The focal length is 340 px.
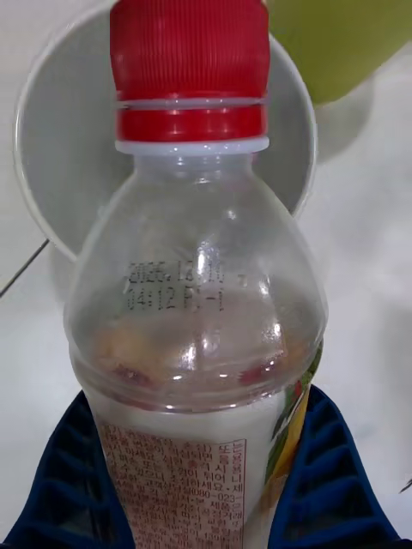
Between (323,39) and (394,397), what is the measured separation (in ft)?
1.504

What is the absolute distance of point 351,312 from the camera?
47.0 centimetres

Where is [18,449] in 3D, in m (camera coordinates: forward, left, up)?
(0.441, 0.246, -0.230)

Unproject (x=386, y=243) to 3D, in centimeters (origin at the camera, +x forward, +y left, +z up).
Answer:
(47.2, -25.6, 4.7)

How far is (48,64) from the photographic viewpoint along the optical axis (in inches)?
9.33

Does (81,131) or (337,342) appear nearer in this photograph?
(81,131)

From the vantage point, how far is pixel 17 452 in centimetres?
44.1

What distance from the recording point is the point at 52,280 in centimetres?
44.3

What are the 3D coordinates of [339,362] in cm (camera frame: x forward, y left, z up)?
(46.9, -18.8, -12.0)

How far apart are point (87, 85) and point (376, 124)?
1.290 ft

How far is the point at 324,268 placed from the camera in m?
0.467

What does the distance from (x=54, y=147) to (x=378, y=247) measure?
42.1 cm

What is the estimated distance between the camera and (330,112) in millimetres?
465

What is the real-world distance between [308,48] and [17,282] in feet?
1.457

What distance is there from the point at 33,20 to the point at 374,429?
2.371ft

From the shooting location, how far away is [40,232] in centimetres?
43.8

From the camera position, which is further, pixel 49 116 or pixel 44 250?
pixel 44 250

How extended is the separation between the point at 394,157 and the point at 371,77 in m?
0.116

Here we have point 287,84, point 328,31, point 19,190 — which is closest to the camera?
point 287,84

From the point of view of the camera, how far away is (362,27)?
302 millimetres

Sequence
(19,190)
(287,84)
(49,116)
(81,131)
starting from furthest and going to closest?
1. (19,190)
2. (81,131)
3. (49,116)
4. (287,84)

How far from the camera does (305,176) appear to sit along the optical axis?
228mm

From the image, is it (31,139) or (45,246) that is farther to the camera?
(45,246)
